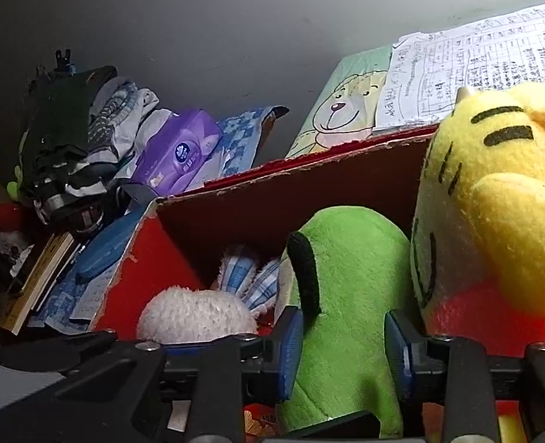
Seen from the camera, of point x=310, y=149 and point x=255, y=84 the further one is point x=255, y=84.
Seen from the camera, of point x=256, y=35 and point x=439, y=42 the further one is point x=256, y=35.
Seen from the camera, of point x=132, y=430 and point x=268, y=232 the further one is point x=268, y=232.
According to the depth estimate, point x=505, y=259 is 4.3 in from the camera.
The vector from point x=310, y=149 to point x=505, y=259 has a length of 16.6 in.
